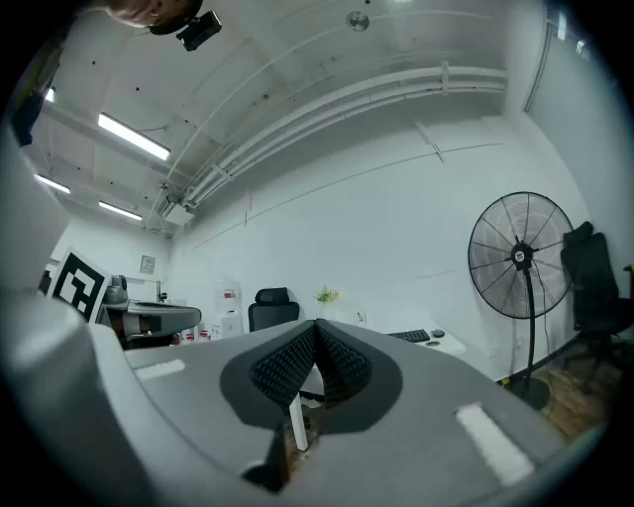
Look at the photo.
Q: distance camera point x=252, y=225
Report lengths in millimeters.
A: Point x=252, y=225 sits about 1955 mm away.
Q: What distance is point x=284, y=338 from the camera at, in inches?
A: Approximately 3.2 in.
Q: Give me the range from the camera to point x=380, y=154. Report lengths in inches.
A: About 52.6 in.
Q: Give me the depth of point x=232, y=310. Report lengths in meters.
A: It's about 1.620 m away.
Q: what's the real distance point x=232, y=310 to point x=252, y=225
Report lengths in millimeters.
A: Looks like 1144 mm.
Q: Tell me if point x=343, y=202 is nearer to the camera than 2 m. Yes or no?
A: Yes.
